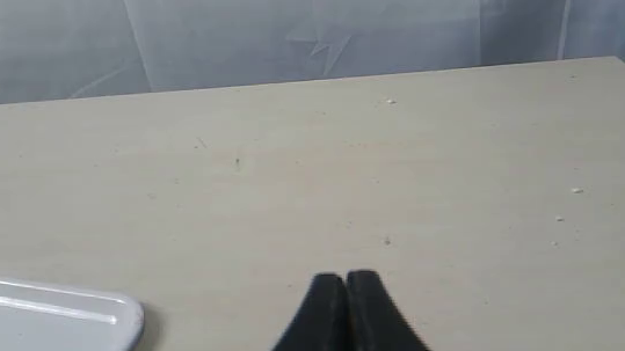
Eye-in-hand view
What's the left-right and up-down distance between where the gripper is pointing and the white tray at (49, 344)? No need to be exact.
Left 18 cm / down 16 cm.

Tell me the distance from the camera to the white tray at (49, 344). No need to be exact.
~36 cm.

